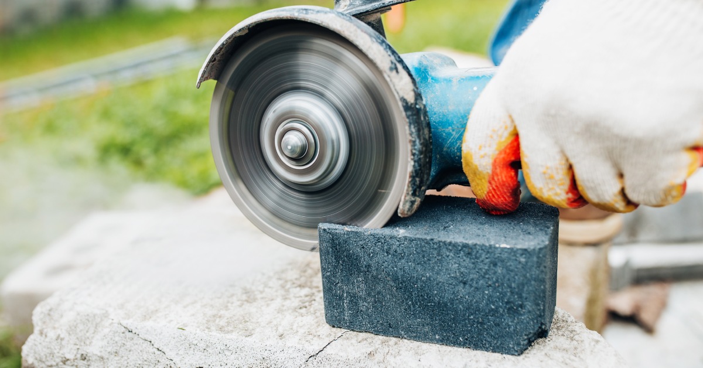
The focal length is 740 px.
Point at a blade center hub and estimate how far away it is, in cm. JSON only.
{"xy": [304, 140], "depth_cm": 38.8}
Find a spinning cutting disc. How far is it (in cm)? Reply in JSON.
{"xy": [307, 134], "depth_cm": 38.7}
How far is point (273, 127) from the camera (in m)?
0.399
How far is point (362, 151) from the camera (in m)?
0.386
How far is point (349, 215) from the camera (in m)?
0.398
